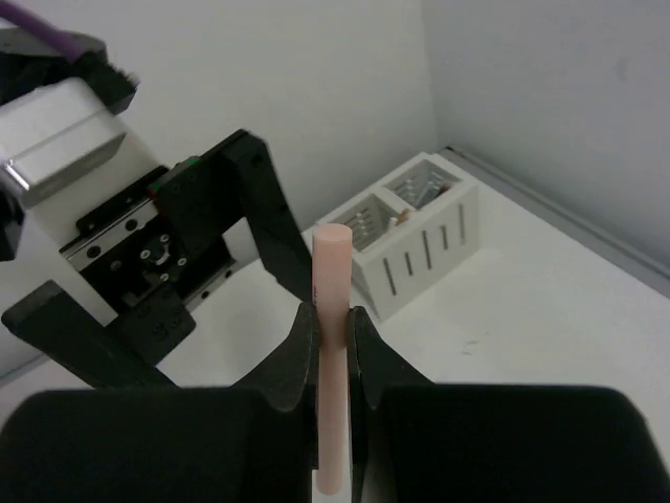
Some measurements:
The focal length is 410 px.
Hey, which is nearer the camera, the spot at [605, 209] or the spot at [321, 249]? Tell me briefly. The spot at [321, 249], I think.
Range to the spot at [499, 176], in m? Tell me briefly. 0.727 m from the camera.
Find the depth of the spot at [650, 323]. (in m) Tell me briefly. I'd estimate 0.476 m.
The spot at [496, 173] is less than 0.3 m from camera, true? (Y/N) N
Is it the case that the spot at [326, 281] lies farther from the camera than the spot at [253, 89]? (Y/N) N
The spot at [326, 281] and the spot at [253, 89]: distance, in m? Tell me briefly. It comes to 0.609 m.
